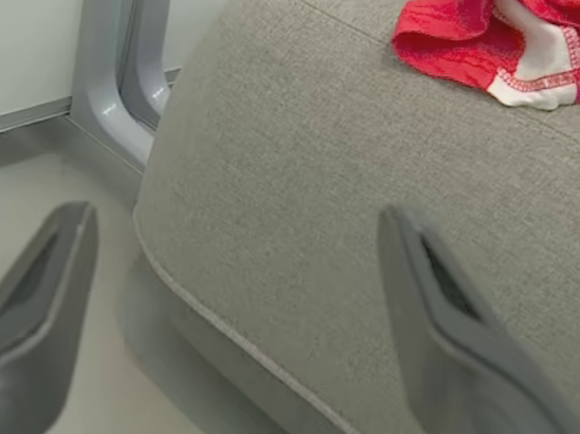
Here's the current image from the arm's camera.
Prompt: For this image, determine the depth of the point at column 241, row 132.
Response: Maybe 0.411 m.

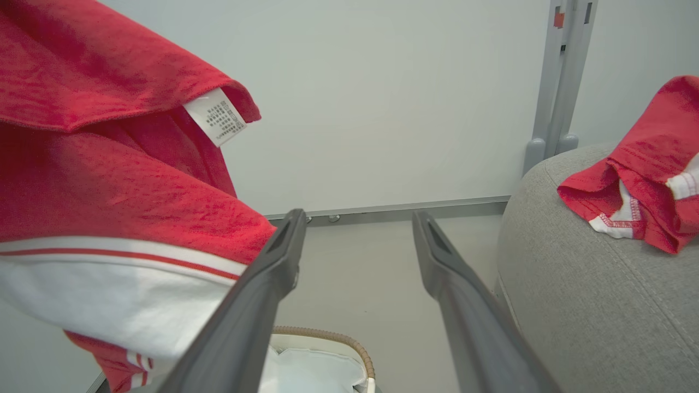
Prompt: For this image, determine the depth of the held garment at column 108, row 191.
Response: Maybe 0.146 m.

